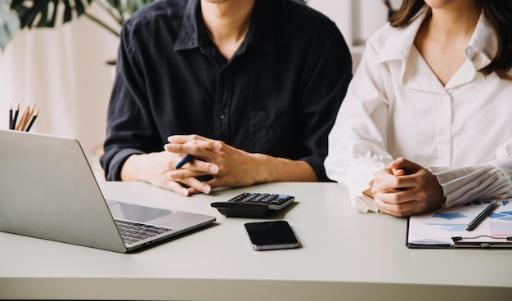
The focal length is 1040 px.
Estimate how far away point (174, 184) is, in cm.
241.1
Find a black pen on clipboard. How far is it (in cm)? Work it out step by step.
Position in the image: (482, 216)
Edges: (466, 230), (496, 202)
Size in the image = sqrt((496 - 466)^2 + (230 - 202)^2) = 41 px
Actual size: about 8.1 cm
Distance from the camera = focal length * actual size / size in the image = 1040 * 8.1 / 41 = 205.5 cm
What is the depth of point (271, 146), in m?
2.864
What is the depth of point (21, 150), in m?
1.960
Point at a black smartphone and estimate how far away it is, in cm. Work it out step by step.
Position in the image: (271, 235)
Edges: (247, 231), (298, 240)
Size in the image = sqrt((298 - 247)^2 + (240 - 231)^2) = 52 px
Actual size: about 9.9 cm
Distance from the camera = focal length * actual size / size in the image = 1040 * 9.9 / 52 = 198.0 cm
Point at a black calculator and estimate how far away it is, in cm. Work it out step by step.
Position in the image: (253, 204)
Edges: (212, 206), (294, 199)
Size in the image = sqrt((294 - 212)^2 + (206 - 199)^2) = 82 px
Actual size: about 17.2 cm
Distance from the camera = focal length * actual size / size in the image = 1040 * 17.2 / 82 = 218.1 cm
